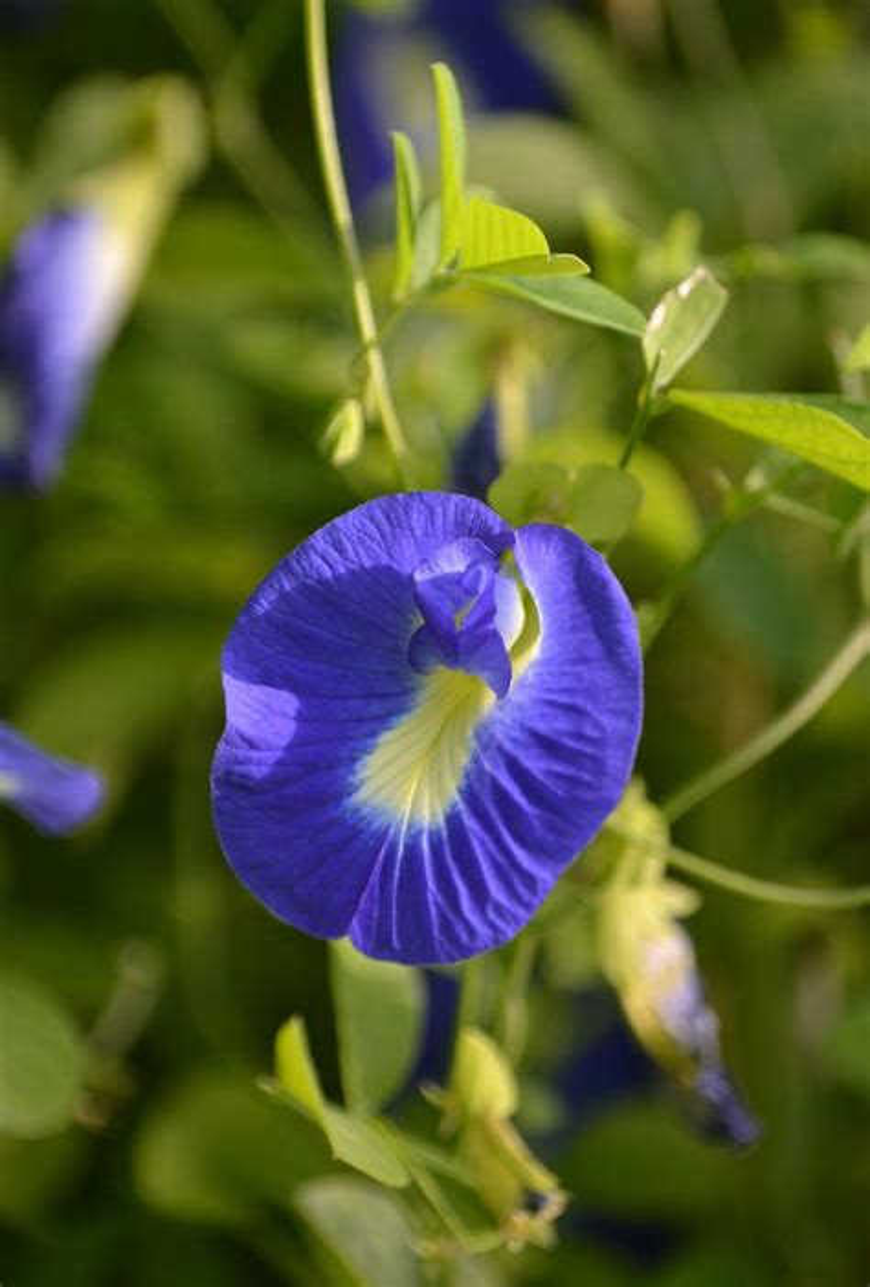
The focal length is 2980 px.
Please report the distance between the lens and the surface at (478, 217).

29.7 cm

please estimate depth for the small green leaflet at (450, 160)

30.2 cm

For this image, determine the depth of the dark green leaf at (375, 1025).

33.8 cm

